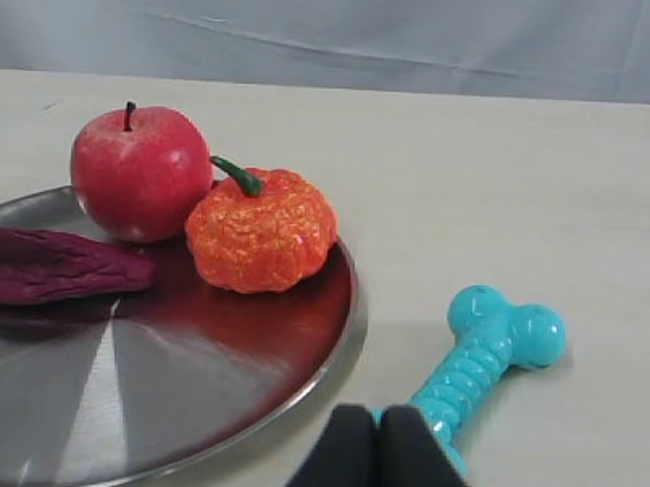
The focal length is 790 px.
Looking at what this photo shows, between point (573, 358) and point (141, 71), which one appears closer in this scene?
point (573, 358)

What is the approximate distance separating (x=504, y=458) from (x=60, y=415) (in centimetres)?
20.3

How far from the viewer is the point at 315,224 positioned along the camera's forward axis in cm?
43.4

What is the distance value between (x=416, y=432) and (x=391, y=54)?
987 mm

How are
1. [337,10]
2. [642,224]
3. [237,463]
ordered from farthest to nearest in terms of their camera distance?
[337,10] → [642,224] → [237,463]

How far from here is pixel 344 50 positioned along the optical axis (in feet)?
3.469

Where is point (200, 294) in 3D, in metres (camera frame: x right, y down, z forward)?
(-0.069, 0.029, 0.448)

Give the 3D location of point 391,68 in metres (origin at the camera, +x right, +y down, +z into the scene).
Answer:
(0.088, -0.232, 1.061)

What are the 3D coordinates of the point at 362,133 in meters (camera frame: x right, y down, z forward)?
(0.029, -0.086, 0.623)

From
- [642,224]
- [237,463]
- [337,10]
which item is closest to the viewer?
[237,463]

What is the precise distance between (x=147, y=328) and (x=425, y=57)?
0.720m

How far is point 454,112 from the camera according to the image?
652 millimetres

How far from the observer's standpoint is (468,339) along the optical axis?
0.379 metres

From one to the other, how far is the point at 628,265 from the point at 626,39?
24.62 inches

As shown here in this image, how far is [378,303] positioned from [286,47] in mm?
695

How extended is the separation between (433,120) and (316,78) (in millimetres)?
472

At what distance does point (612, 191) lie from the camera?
53.4cm

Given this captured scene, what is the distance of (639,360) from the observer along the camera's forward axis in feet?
1.288

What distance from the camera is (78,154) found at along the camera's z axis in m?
0.471

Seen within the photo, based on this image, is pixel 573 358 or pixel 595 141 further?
pixel 595 141

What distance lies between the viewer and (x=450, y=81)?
1.059 meters

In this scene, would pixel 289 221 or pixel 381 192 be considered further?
pixel 381 192

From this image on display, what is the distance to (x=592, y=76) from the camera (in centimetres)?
102.3
